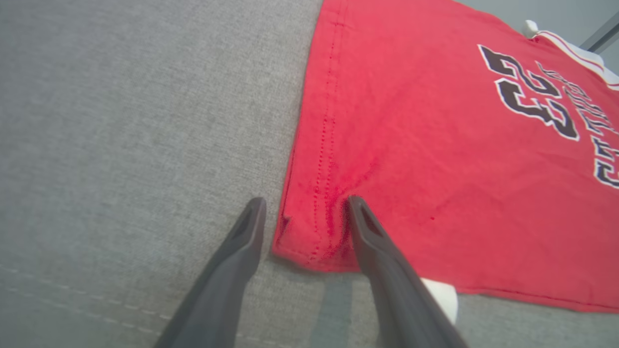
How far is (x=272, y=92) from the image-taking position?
12.2cm

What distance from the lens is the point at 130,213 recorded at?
3.47 inches

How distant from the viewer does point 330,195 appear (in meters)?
0.10

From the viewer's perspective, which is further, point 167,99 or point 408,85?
point 408,85

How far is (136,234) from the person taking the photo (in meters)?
0.09

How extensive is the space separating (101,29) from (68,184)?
0.08 m

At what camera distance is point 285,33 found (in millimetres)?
147

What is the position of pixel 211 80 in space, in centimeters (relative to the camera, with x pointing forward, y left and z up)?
(11.7, 4.7, 4.5)

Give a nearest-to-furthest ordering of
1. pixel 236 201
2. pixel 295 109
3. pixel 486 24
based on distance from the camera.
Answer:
pixel 236 201 < pixel 295 109 < pixel 486 24

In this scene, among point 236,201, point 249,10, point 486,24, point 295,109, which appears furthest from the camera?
point 486,24

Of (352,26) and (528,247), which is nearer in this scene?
(528,247)

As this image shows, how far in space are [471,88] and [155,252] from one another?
20.5cm

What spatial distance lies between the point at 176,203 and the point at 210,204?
12mm

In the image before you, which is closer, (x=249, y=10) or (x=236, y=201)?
(x=236, y=201)

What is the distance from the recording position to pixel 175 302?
0.08 meters

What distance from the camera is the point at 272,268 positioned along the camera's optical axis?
95mm

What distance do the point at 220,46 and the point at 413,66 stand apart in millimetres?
122

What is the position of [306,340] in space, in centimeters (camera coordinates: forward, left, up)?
(9.0, 0.1, -6.1)

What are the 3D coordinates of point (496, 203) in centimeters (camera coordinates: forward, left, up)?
(12.8, -9.9, -1.6)

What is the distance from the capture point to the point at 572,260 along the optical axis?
0.13m

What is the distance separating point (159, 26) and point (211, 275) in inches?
5.12

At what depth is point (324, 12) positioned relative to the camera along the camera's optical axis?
16.7 centimetres

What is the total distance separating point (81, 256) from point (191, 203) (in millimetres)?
38
